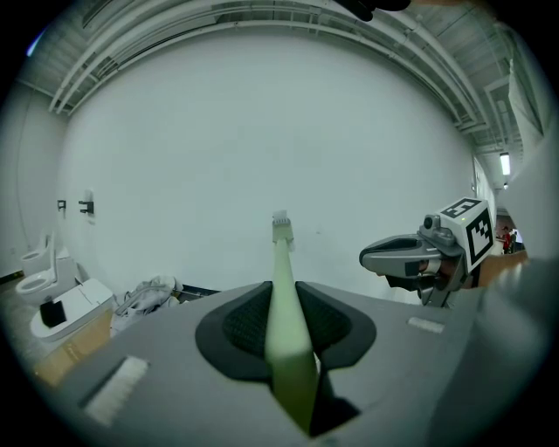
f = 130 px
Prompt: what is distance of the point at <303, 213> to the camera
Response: That's 0.569 m.

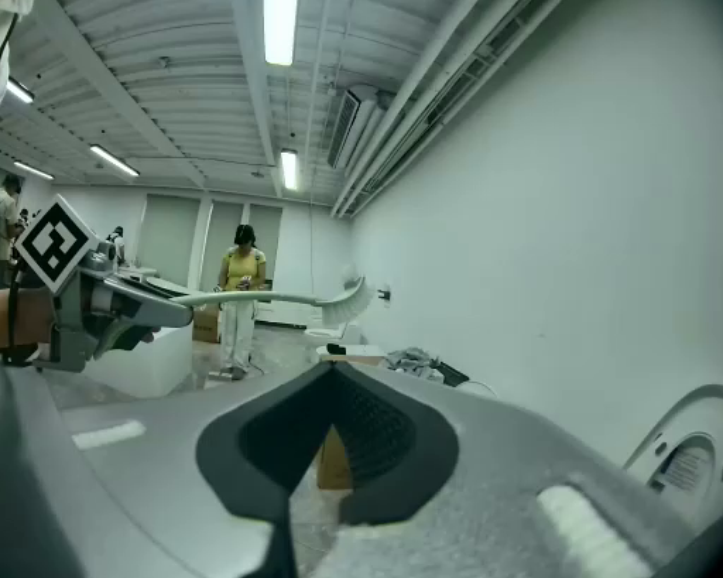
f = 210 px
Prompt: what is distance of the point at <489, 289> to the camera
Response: That's 1.124 m.

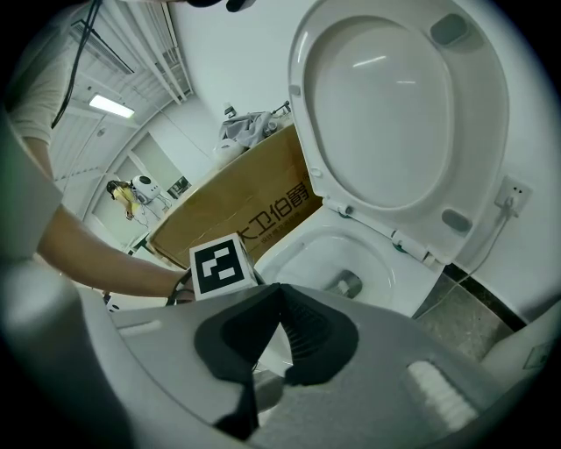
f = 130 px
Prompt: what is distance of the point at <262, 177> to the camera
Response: That's 0.406 m.

